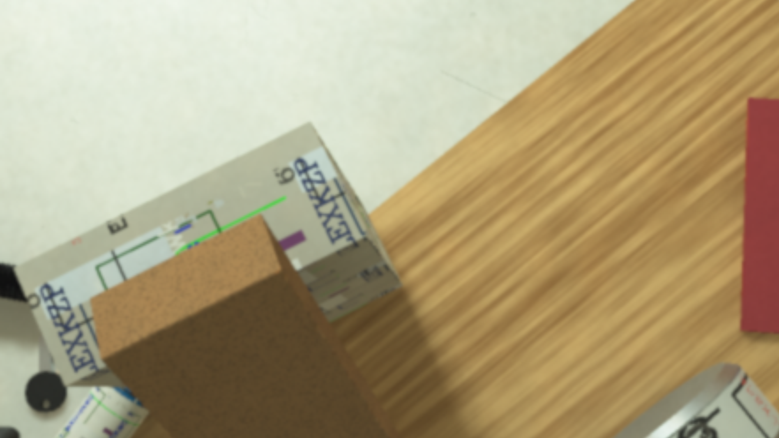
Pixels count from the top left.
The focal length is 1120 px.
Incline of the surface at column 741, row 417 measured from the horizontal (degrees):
36
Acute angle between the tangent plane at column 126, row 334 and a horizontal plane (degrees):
35
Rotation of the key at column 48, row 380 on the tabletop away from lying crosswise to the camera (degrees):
78
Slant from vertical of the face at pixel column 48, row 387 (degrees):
90
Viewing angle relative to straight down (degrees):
10
